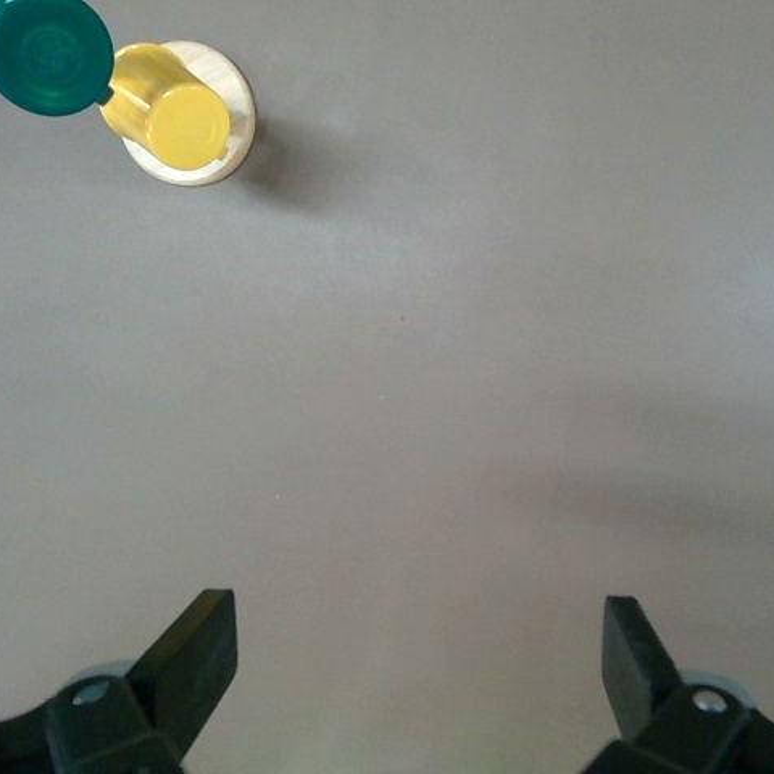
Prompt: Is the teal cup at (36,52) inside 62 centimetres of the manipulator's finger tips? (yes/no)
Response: Yes

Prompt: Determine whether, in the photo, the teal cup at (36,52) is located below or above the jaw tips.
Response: Above

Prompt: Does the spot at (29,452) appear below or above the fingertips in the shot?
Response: Above

